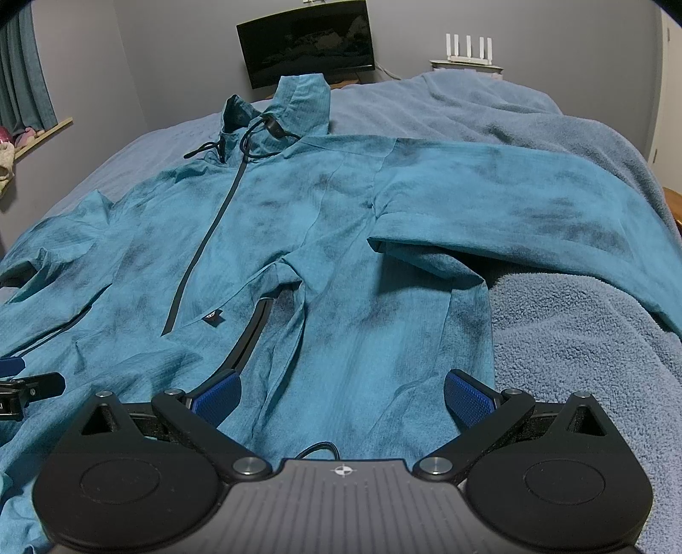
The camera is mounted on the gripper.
> Figure out whether pixel (311, 30) or pixel (169, 214) is nearer the camera.
pixel (169, 214)
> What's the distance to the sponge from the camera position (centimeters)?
I can't tell, because I don't see any sponge.
> Where in the image do you see a dark monitor, and how far from the camera (in centimeters)?
(307, 46), 139.8 cm
> Where in the image can you see a white router?
(466, 53)
